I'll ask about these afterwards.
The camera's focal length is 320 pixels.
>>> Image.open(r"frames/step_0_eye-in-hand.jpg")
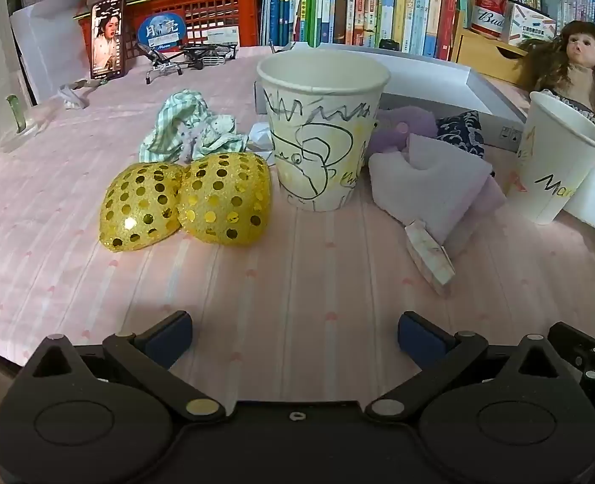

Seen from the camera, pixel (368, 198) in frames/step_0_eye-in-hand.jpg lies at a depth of 0.22 m.
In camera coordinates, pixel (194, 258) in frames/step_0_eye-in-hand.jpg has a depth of 0.18 m.
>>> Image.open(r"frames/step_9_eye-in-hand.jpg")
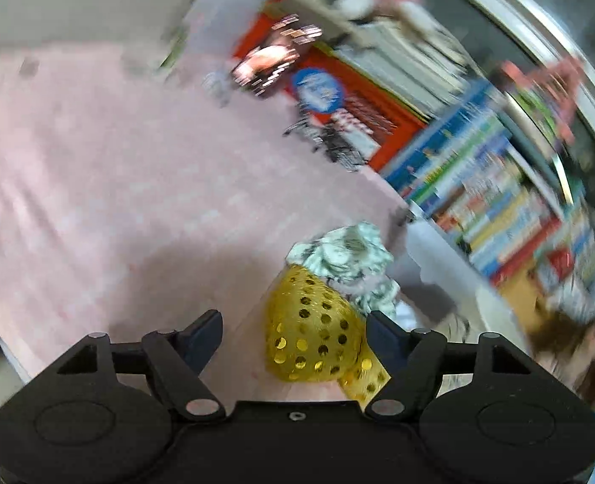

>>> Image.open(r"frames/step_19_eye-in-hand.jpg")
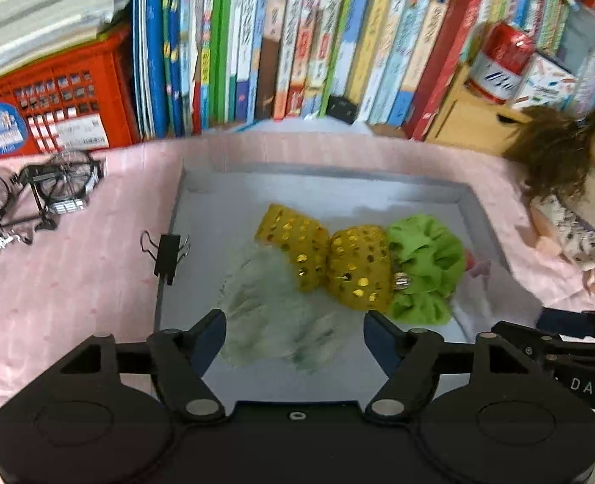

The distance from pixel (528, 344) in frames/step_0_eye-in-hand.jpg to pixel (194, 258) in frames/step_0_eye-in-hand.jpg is 0.17 m.
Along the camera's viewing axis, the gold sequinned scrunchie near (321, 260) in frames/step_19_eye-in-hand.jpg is 0.23 m out.
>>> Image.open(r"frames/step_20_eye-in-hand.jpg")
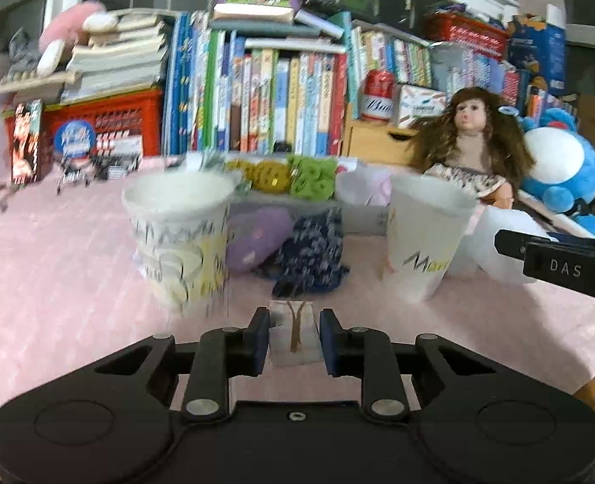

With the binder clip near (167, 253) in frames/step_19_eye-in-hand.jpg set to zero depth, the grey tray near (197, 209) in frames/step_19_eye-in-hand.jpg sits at 0.06 m.
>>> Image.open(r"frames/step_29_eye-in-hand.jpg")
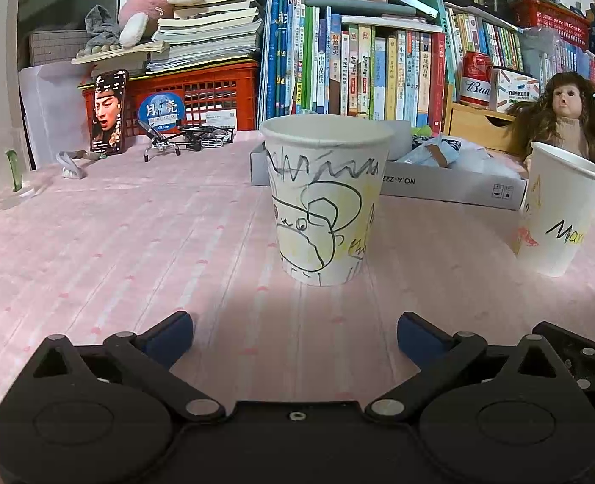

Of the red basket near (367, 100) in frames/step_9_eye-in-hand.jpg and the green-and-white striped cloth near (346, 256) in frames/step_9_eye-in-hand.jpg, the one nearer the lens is the green-and-white striped cloth.
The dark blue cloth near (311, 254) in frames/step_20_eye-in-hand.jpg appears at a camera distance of 0.25 m.
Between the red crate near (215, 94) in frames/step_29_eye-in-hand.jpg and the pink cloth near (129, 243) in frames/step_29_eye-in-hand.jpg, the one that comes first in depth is the pink cloth.
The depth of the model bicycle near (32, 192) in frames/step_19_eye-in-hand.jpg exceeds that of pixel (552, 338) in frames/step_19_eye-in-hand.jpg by 0.11 m.
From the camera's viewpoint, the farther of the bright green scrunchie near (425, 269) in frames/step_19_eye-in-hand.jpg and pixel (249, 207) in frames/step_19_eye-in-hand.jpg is pixel (249, 207) in frames/step_19_eye-in-hand.jpg.
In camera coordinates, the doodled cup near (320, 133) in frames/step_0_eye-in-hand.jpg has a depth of 0.16 m.
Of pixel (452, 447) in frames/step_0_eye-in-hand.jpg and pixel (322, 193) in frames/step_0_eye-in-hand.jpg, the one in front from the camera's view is pixel (452, 447) in frames/step_0_eye-in-hand.jpg.
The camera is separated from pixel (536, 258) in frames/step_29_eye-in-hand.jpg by 0.19 m.
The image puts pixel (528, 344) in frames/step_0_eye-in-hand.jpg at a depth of 0.07 m.
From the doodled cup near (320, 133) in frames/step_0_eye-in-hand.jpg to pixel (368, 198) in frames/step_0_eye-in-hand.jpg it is 0.07 m.
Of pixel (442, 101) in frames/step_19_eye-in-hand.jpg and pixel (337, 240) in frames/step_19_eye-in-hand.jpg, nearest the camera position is pixel (337, 240) in frames/step_19_eye-in-hand.jpg.
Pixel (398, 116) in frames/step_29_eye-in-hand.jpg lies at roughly 0.59 m from the camera.
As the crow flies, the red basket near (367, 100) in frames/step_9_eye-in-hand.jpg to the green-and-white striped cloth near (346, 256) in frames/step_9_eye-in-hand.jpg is 0.40 m.
